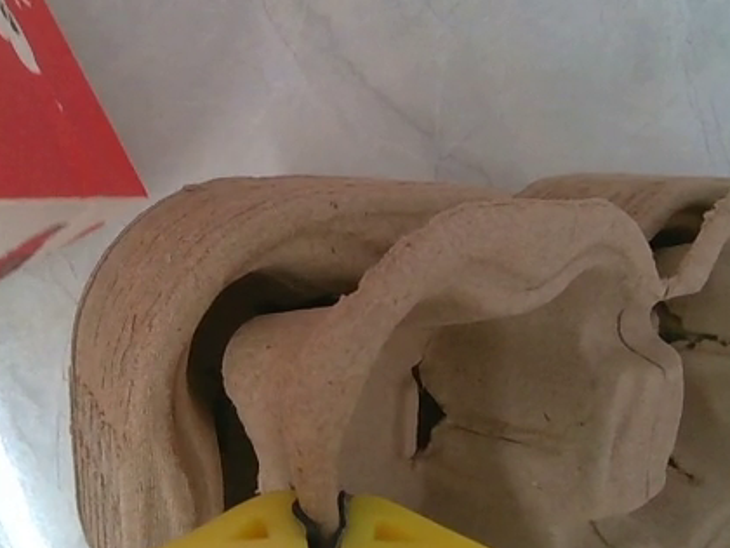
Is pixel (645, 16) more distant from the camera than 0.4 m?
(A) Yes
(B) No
B

